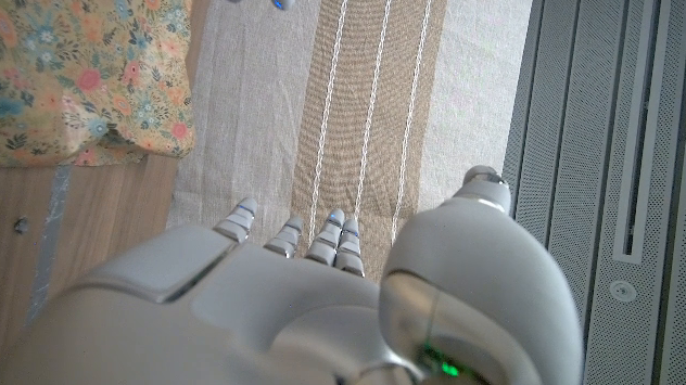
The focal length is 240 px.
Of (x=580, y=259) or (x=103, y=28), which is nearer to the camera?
(x=103, y=28)

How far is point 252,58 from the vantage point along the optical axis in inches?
21.56

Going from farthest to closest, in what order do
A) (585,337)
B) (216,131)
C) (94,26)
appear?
(585,337) > (216,131) > (94,26)

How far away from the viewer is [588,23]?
3.819ft

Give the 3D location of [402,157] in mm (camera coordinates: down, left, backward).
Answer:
(-83, -155, -628)

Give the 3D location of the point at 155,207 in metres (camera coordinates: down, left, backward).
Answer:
(0.026, 0.340, -0.447)

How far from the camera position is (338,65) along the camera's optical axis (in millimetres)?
591

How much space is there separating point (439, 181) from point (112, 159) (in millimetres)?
649

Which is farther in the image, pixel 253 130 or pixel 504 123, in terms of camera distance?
pixel 504 123

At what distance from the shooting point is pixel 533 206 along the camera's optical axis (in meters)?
1.252

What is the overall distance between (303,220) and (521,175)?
1.352 metres

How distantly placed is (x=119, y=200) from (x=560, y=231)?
156.2cm

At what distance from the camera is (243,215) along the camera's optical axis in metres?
0.154

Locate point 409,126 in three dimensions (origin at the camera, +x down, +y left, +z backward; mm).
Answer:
(-160, -176, -634)

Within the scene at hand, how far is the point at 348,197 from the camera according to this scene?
59.4 centimetres

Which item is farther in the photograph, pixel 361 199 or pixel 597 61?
pixel 597 61

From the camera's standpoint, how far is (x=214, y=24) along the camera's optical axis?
53.2 centimetres

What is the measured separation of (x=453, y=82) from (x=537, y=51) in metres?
1.170

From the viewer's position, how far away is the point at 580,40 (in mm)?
1181

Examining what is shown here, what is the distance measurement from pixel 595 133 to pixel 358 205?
1.224 m

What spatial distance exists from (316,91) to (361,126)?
5.18 inches

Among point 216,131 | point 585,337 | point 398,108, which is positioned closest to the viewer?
point 216,131

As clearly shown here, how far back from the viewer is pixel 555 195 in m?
1.168
